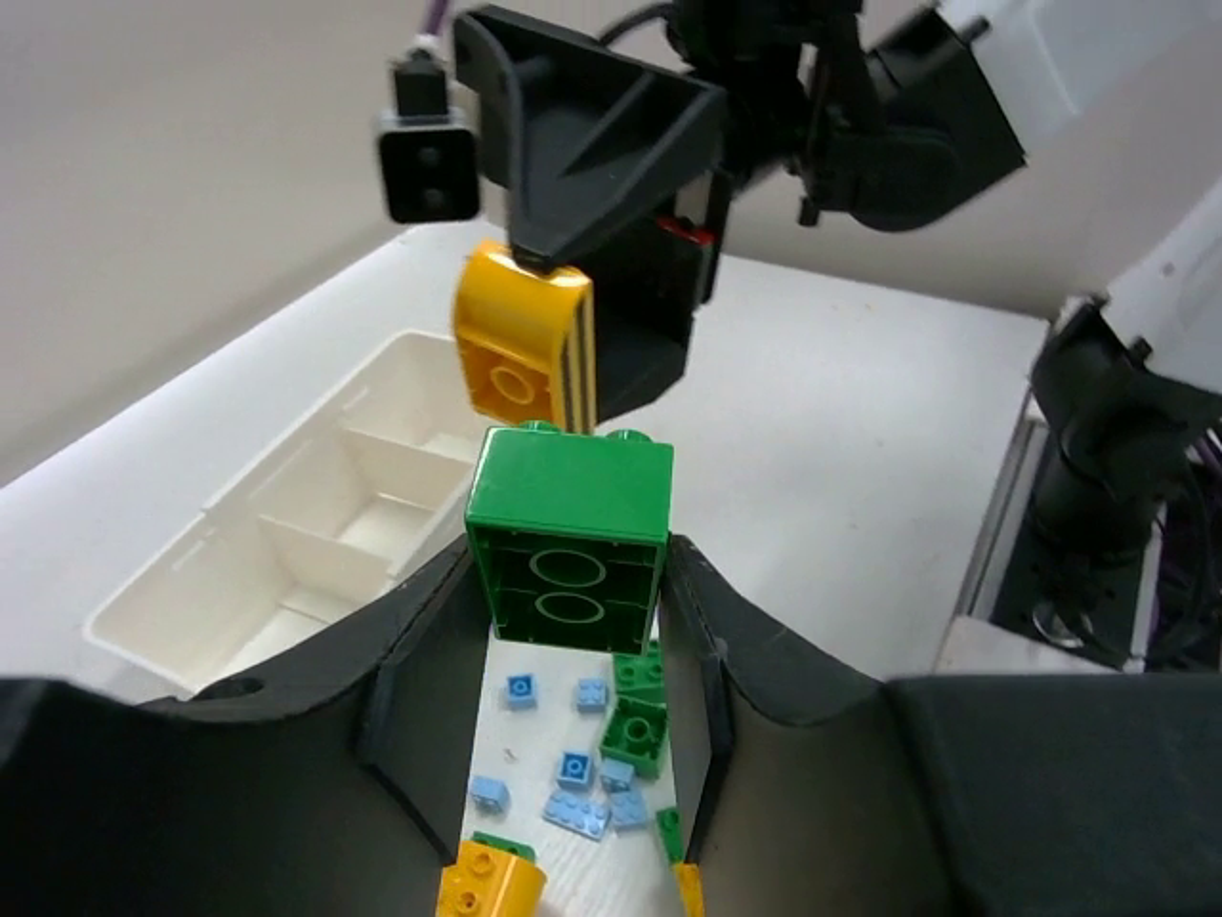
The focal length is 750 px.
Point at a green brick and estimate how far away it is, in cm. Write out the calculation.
Position in the image: (566, 507)
Edge pixels: (467, 528), (665, 546)
Apparent size = √((665 - 467)² + (546 - 528)²) = 199 px
True size ≈ 3.2 cm
Distance from the camera = focal length · true size / apparent size = 750 · 3.2 / 199 = 12.1 cm
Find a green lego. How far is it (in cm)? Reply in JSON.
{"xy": [634, 736], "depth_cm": 39.3}
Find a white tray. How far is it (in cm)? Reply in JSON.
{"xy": [337, 514], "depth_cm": 52.3}
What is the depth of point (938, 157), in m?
0.283
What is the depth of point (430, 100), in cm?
29.9
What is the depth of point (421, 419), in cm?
57.9
